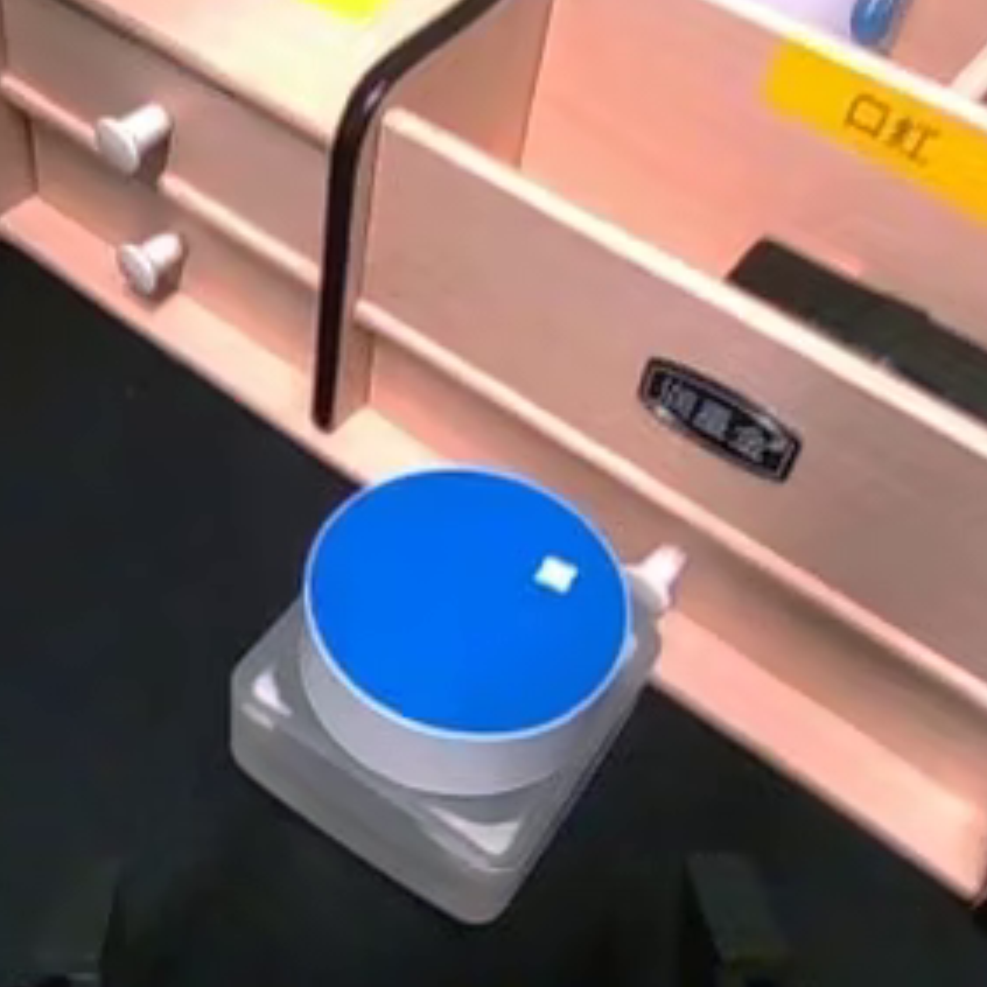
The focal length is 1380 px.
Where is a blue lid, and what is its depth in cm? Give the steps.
Pixel: (467, 596)
Opposite edges: (306, 602), (628, 602)
Apparent size = 628 − 306 = 322 px
Actual size ≈ 5.3 cm
Depth = focal length × actual size / apparent size = 1380 × 5.3 / 322 = 22.7 cm
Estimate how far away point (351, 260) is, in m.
0.271
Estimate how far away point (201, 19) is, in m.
0.278
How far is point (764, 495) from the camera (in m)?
0.240
